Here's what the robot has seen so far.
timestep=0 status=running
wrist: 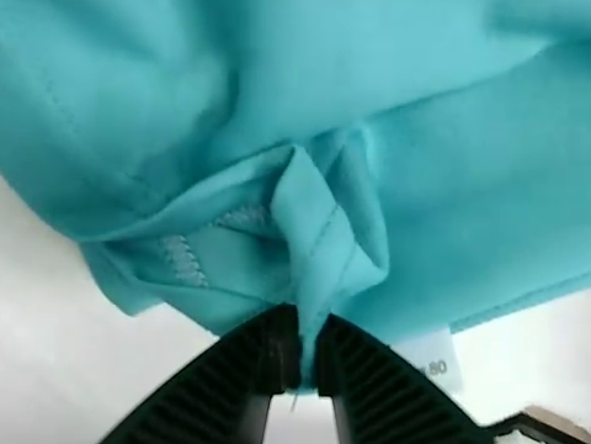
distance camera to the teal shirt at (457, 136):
5.3 in
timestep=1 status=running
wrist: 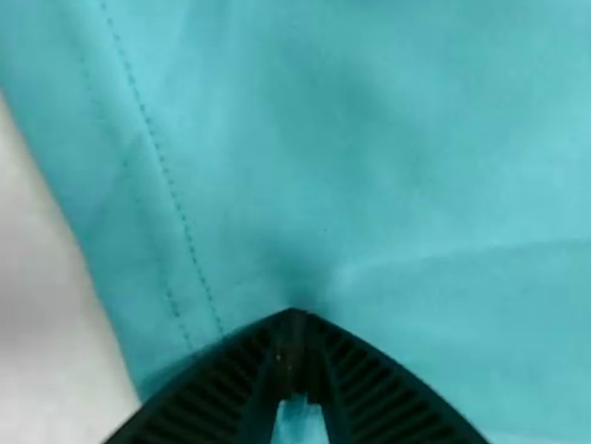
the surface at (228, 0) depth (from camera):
4.0 in
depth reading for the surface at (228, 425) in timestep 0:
3.6 in
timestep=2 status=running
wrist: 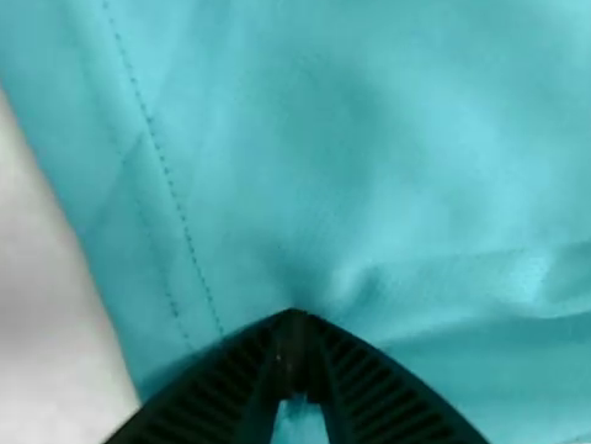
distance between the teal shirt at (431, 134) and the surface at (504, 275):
1.5 in
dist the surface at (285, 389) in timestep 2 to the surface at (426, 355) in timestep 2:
1.4 in
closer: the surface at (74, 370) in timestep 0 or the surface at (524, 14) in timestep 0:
the surface at (524, 14) in timestep 0
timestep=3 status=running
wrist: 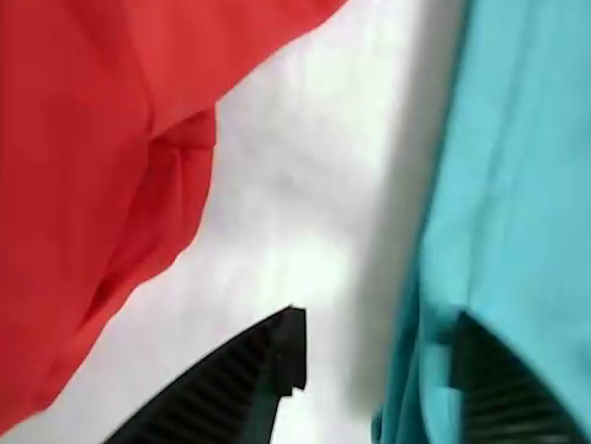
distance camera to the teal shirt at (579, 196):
5.1 in
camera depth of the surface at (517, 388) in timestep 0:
7.6 in
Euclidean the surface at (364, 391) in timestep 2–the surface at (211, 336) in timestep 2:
1.5 in
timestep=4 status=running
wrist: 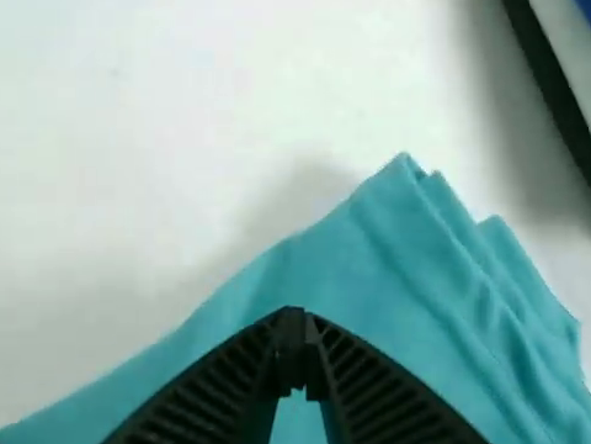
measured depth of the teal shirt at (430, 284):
6.9 in
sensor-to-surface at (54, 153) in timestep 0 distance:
5.1 in
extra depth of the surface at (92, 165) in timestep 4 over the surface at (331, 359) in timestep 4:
3.6 in
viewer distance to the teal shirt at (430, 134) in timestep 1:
4.4 in
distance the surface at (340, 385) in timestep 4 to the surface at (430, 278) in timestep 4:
3.3 in
